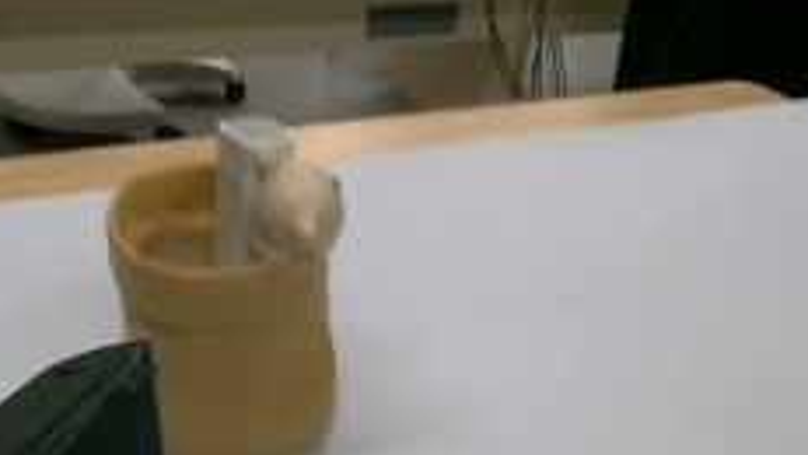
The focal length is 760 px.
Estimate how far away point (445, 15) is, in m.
1.572
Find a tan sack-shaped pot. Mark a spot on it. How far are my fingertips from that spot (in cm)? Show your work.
Where the fingertips would meet: at (495, 372), depth ≈ 11.4 cm
Tan sack-shaped pot: at (232, 320), depth ≈ 22.5 cm
Forward = object depth - fingertip depth = 22.5 - 11.4 = 11.1 cm
Right of the fingertips ≈ -6.8 cm
Down from the fingertips ≈ -0.8 cm
Straight-line distance = sqrt(forward^2 + right^2 + down^2) = sqrt(11.1^2 + (-6.8)^2 + (-0.8)^2) = 13.0 cm
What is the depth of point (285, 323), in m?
0.235
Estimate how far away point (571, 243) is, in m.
0.404
